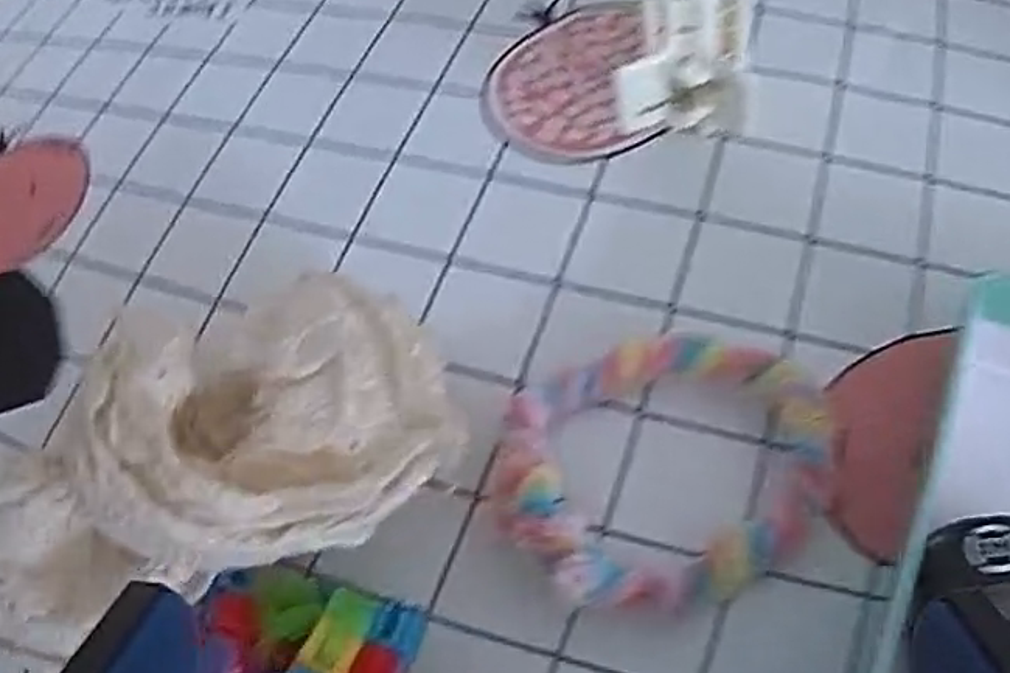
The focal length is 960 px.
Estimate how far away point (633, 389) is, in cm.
21.9
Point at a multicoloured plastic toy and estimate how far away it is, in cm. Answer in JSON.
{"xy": [308, 662], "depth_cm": 15.8}
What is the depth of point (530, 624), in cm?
19.3
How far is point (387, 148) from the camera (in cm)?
27.0
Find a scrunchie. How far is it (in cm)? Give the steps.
Location: (524, 487)
Endpoints: (493, 466), (830, 477)
Apparent span = √((830 - 493)² + (477 - 466)²) = 337 px
Real span ≈ 7.2 cm
Distance from the camera = focal length · real span / apparent span = 960 · 7.2 / 337 = 20.5 cm
